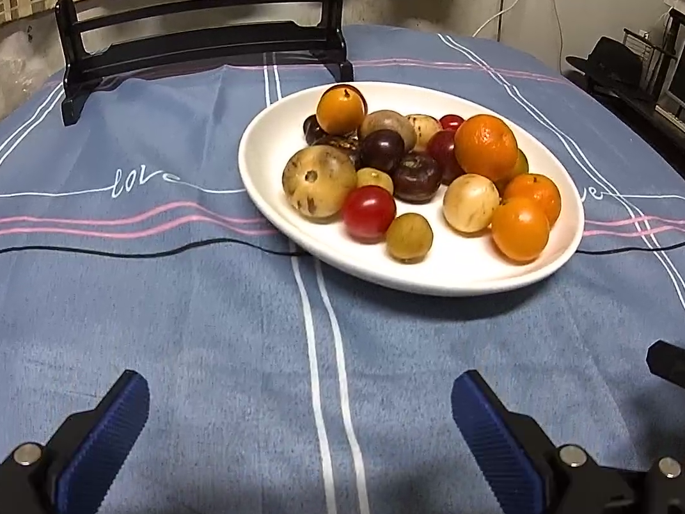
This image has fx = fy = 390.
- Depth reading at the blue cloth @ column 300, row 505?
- 13.9 cm
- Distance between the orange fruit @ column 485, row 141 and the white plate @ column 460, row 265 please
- 8.2 cm
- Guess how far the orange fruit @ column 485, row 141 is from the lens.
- 22.3 cm
